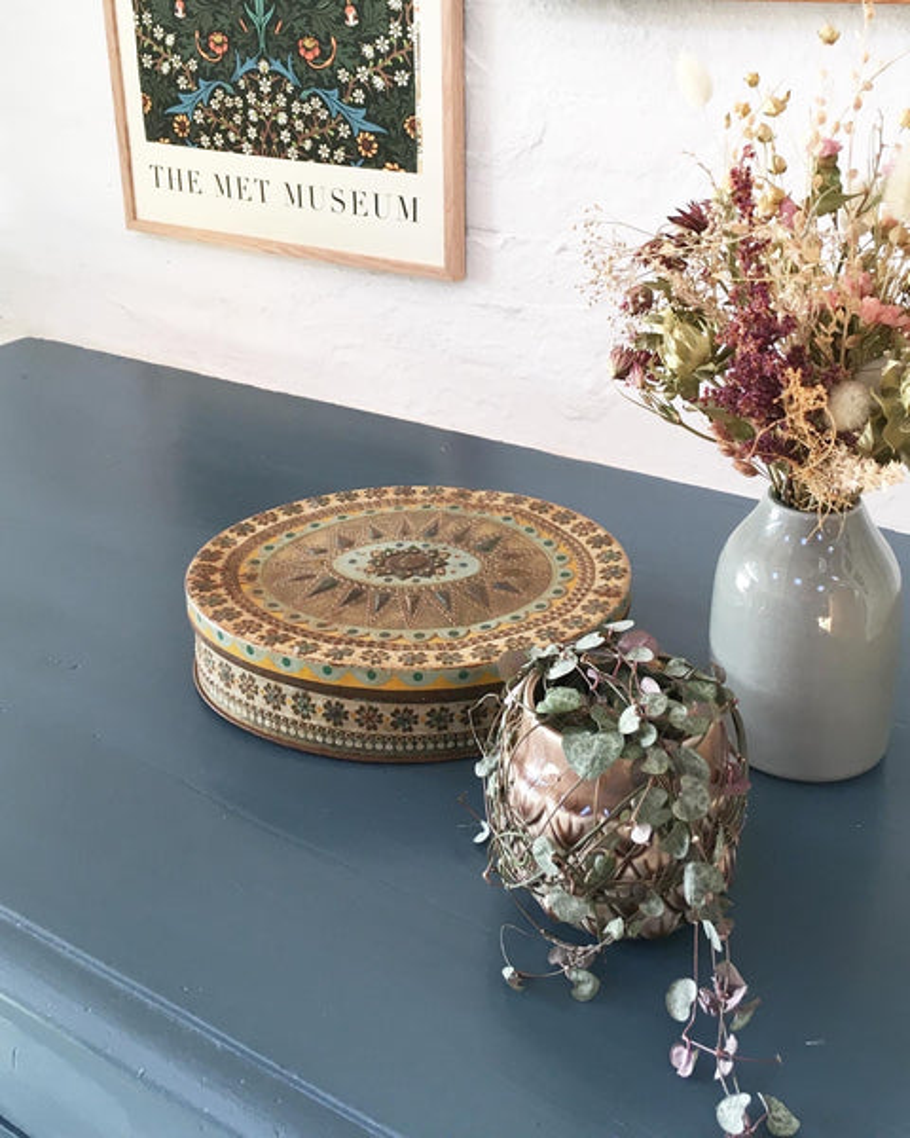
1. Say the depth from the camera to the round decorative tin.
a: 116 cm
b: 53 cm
a
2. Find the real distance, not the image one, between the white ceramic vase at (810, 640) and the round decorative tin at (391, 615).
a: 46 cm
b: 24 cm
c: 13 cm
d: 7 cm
b
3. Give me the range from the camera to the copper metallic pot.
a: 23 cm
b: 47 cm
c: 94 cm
c
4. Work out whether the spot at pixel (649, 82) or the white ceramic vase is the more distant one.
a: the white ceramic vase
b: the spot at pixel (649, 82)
b
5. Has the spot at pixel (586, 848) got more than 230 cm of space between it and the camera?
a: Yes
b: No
b
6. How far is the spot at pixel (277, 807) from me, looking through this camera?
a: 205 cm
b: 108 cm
b
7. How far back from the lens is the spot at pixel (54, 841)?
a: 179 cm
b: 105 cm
b
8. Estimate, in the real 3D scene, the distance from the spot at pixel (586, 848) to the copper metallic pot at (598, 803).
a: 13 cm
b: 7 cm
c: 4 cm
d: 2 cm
d
